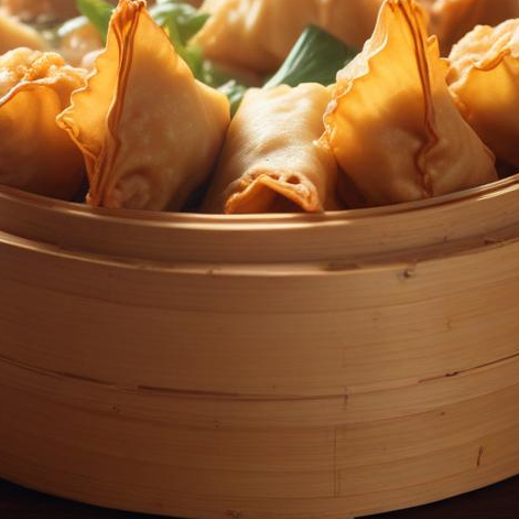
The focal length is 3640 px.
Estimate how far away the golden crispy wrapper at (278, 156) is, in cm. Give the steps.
Endpoints: (202, 204), (338, 203)
Actual size ~ 4.0 cm
Size in the image = sqrt((338 - 202)**2 + (204 - 203)**2) = 136 px
Depth = focal length * actual size / size in the image = 3640 * 4.0 / 136 = 107.1 cm
